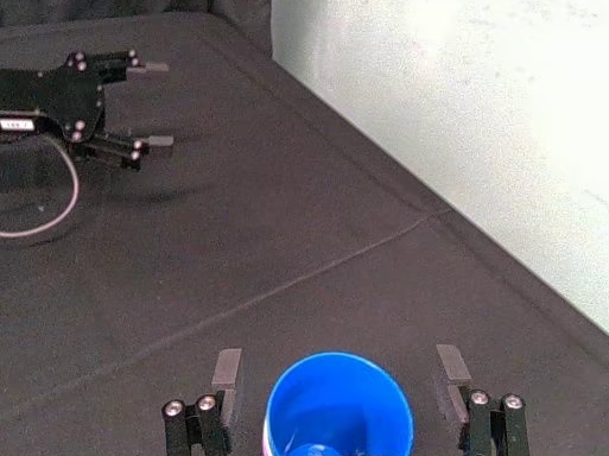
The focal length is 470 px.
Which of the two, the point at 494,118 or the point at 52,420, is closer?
the point at 52,420

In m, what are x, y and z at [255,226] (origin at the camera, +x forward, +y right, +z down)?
(0.433, -0.045, -0.002)

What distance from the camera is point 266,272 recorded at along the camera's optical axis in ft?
1.29

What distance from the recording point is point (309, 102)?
61.2cm

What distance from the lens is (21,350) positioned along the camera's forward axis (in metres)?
0.32

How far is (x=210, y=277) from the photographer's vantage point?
384 millimetres

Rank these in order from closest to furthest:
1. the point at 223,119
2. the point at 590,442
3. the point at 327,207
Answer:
1. the point at 590,442
2. the point at 327,207
3. the point at 223,119

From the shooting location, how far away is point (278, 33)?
1170 mm

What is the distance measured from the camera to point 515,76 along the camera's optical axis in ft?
2.17

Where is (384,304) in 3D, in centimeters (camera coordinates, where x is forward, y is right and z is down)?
(38.3, 6.5, 6.3)

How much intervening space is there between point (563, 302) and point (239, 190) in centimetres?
31.5

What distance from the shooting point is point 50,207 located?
418 mm

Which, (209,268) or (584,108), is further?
(584,108)

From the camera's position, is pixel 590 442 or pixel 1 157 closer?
pixel 590 442

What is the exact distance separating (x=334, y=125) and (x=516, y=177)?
1.048ft

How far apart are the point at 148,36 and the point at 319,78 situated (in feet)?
1.53

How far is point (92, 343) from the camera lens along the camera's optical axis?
1.076ft

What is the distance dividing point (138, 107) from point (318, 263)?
31.0cm

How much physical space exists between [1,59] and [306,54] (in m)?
0.67

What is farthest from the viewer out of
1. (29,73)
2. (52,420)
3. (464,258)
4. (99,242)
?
(464,258)

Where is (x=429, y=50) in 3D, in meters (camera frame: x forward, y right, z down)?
(0.780, 0.211, -0.300)

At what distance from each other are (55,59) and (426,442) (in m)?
0.63

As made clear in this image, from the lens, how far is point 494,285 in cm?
41.2
